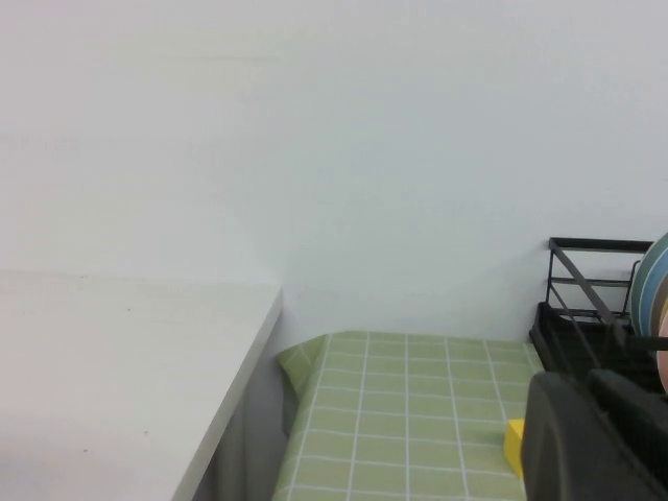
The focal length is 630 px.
Seen from the camera, the rack at column 585, row 283 lies at a depth of 64.9 cm.
Between the point at column 171, row 466 and the point at column 199, row 205, the one lying at greater depth is the point at column 199, row 205.
The straight-line distance between the point at column 245, row 484 and the rack at column 585, row 283 is 54.1 cm.
Between the point at column 245, row 484 and the point at column 111, row 344, the one that comes first in depth is the point at column 111, row 344.
The range offset of the point at column 415, row 73 beyond the point at column 496, row 478 is 17.3 cm.
In camera coordinates, the point at column 424, row 101 has a depth of 73.2 cm.
The distance of the point at column 496, row 478 from the point at column 415, row 73 is about 44.1 cm.
